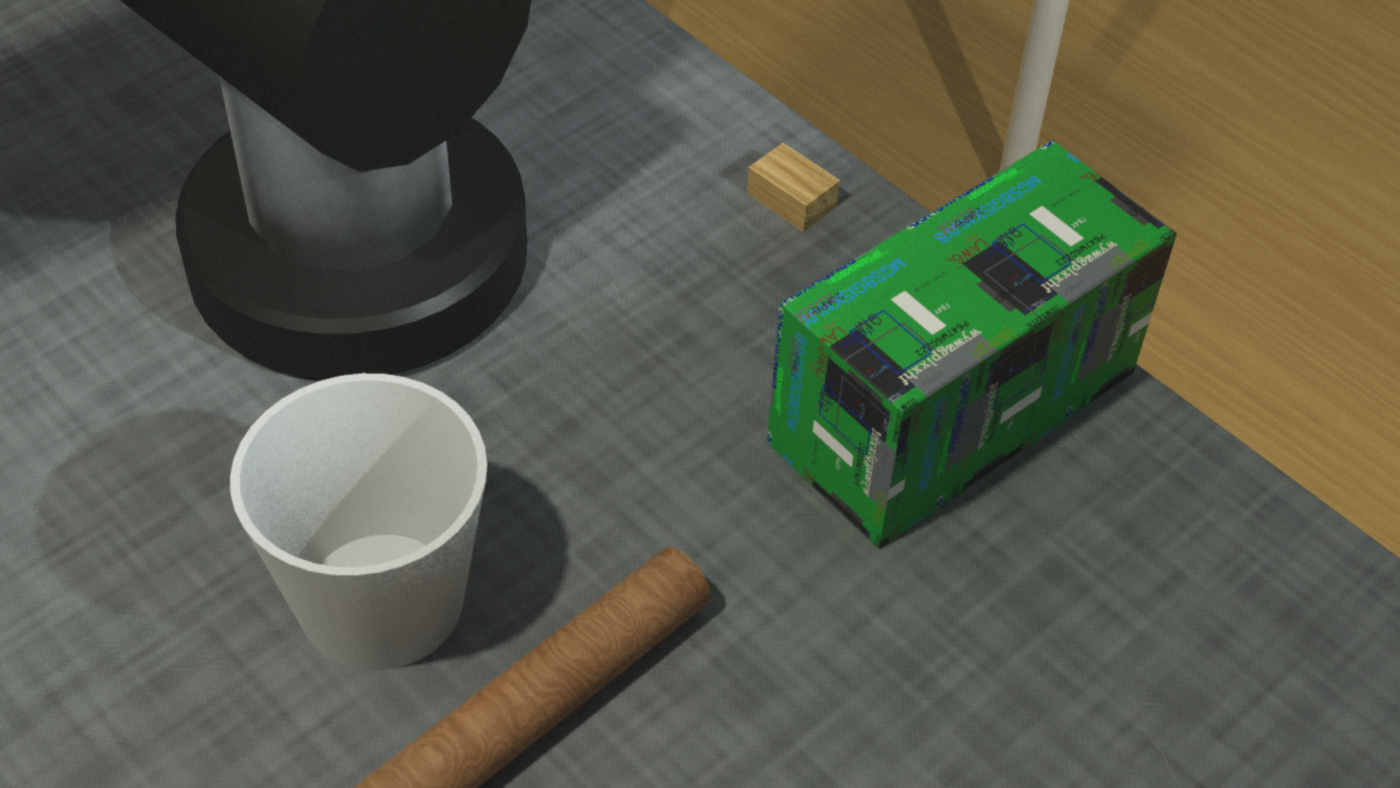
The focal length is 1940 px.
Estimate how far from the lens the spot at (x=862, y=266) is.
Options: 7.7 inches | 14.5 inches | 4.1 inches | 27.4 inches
27.4 inches
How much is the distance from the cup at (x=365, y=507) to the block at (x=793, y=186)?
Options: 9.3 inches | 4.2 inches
9.3 inches
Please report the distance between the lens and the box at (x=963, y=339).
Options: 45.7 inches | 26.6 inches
26.6 inches
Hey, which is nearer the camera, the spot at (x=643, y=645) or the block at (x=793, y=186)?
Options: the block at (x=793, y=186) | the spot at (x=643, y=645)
the spot at (x=643, y=645)
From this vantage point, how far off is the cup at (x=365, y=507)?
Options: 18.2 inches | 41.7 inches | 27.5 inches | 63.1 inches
27.5 inches
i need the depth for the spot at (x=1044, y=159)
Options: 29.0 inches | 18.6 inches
29.0 inches
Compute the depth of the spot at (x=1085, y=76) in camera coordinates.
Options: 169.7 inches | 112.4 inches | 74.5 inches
74.5 inches
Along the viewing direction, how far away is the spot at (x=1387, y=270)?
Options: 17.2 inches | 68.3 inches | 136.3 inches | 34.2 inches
68.3 inches
